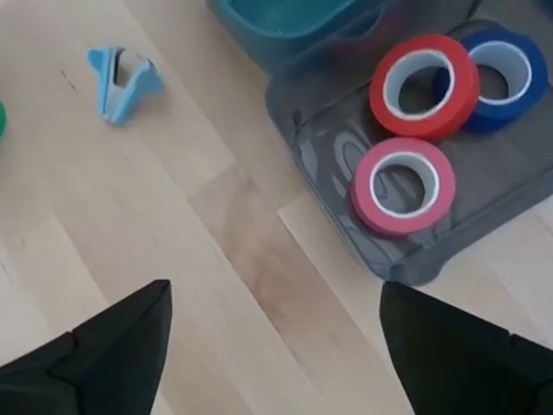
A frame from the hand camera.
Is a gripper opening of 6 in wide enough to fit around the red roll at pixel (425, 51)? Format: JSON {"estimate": true}
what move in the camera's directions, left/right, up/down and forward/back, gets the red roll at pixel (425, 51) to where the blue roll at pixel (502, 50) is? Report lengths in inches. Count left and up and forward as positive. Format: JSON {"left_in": -2.1, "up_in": 0.2, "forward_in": 0.4}
